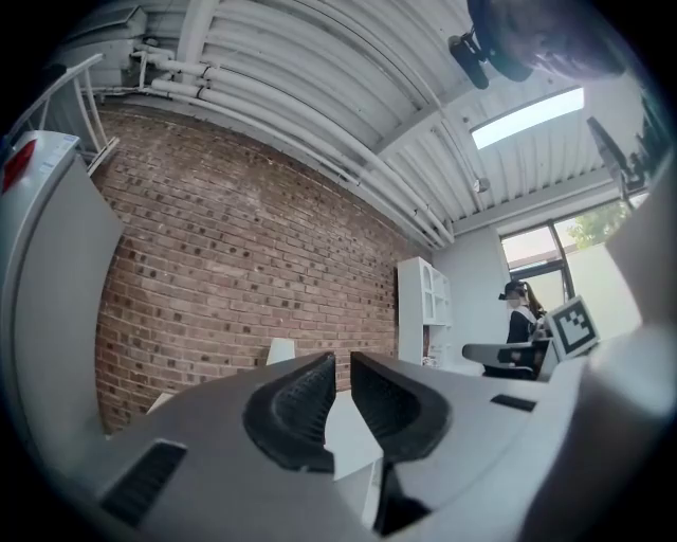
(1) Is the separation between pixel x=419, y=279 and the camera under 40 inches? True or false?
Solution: False
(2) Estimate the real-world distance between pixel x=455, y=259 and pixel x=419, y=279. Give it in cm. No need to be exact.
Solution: 137 centimeters
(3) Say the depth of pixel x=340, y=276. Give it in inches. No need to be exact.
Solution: 49 inches
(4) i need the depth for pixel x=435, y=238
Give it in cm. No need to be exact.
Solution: 218 centimeters
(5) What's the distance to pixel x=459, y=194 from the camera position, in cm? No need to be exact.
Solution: 182 centimeters
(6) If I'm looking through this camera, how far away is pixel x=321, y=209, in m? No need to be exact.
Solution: 1.27 meters
